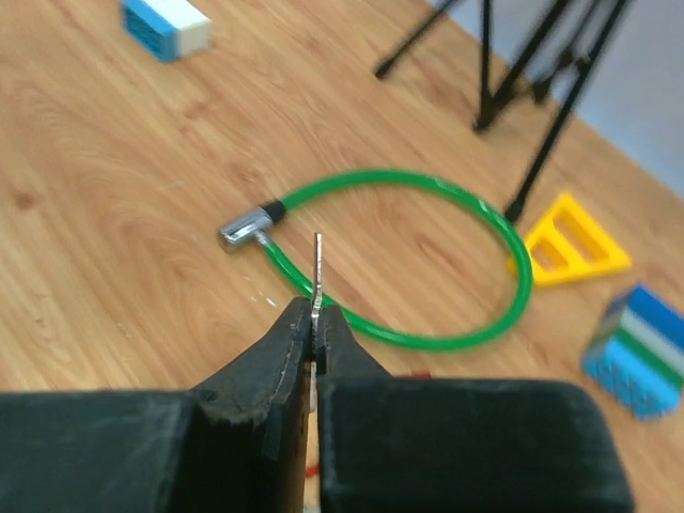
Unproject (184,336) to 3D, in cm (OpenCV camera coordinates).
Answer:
(-10.8, 5.4, 31.1)

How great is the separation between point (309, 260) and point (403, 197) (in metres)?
0.122

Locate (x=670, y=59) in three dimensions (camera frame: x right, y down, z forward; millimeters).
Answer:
(372, -223, 519)

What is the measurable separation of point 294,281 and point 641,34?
19.84 inches

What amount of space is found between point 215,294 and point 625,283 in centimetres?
39.0

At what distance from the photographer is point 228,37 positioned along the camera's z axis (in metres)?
0.498

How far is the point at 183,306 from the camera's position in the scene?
322 millimetres

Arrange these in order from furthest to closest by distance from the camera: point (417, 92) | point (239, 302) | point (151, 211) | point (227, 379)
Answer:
point (417, 92)
point (151, 211)
point (239, 302)
point (227, 379)

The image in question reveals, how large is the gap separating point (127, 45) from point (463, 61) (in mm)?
404

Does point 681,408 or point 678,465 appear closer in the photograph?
point 678,465

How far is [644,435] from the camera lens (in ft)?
1.197

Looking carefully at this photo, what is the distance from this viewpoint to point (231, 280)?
34.2 centimetres

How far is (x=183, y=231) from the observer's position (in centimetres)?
35.4

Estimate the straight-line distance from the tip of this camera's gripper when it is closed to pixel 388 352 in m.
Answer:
0.208

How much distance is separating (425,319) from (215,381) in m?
0.301

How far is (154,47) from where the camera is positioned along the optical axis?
1.468 ft

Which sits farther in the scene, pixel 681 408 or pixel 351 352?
pixel 681 408

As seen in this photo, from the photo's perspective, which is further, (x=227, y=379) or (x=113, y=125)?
(x=113, y=125)

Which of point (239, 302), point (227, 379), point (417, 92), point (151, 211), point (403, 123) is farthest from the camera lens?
point (417, 92)

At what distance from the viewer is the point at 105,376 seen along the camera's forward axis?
11.20 inches

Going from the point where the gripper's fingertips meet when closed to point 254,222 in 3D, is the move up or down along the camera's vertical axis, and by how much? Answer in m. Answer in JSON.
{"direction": "up", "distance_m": 0.043}

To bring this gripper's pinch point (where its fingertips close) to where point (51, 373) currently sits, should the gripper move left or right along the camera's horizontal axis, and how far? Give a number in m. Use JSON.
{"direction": "left", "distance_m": 0.170}

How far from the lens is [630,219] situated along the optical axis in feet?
1.669

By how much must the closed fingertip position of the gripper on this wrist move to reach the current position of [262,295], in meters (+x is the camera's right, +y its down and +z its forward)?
(-0.051, 0.012, 0.193)

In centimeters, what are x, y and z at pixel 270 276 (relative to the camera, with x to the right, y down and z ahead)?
(-5.5, 1.5, 35.3)

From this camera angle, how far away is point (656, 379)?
357 mm
